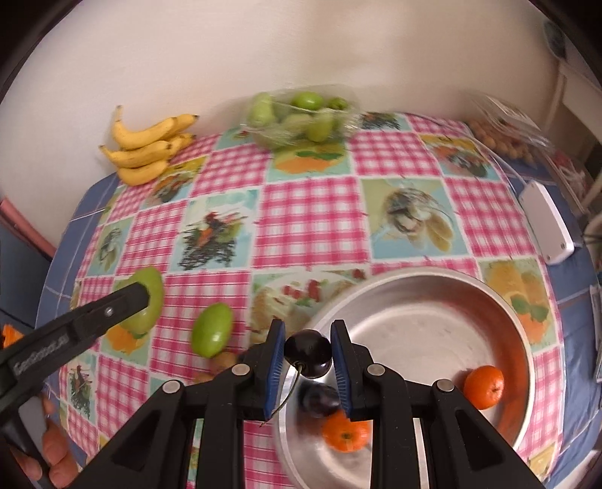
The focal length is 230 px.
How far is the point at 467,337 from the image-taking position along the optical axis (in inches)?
6.84

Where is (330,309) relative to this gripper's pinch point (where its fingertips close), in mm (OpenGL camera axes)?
(18, 2, -50)

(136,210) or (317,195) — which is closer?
(317,195)

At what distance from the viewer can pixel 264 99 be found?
0.986ft

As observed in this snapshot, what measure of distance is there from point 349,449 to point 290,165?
0.336 m

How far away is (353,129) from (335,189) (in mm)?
119

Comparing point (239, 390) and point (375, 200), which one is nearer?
point (239, 390)

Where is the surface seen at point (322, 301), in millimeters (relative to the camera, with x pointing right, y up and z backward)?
(16, -34, -217)

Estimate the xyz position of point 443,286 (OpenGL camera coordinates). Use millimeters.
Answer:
(123, -19, -180)

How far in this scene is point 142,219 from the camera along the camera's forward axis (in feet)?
1.051

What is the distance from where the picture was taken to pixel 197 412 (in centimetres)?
6.4

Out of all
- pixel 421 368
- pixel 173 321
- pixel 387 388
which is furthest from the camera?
pixel 173 321

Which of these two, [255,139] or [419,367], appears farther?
[255,139]

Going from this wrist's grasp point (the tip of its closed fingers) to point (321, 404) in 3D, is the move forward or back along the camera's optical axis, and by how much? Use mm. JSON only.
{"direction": "forward", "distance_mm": 26}

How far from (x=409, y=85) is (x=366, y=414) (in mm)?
491

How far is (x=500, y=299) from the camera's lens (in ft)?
0.503

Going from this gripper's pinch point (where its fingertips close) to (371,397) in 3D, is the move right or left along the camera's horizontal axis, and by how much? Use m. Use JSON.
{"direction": "right", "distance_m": 0.022}

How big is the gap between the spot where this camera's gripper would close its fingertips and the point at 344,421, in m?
0.085

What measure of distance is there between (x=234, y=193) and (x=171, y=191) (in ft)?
0.459

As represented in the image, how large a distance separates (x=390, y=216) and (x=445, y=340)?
14.7 centimetres

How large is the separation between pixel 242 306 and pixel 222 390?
0.532 ft

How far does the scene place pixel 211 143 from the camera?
39.4 centimetres

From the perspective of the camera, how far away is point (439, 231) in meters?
0.230

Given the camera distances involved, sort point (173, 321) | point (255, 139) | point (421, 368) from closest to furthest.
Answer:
point (421, 368)
point (173, 321)
point (255, 139)

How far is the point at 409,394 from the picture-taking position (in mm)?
70

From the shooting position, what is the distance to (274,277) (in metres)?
0.235

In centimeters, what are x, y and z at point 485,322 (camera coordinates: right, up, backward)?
(17.2, -5.4, -16.6)
